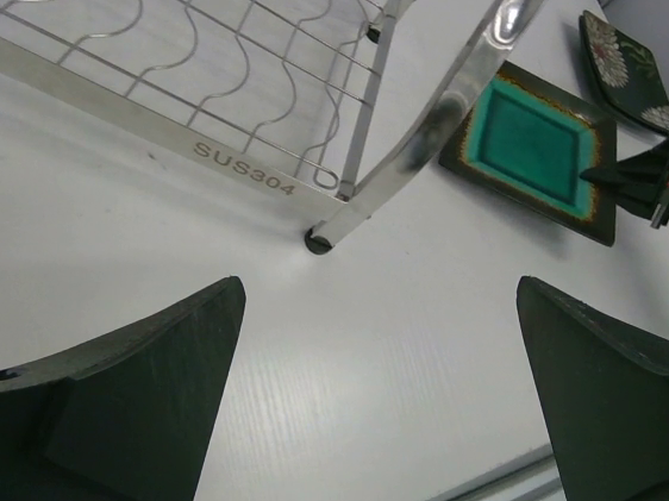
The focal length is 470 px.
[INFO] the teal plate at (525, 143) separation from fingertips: 42.7 centimetres
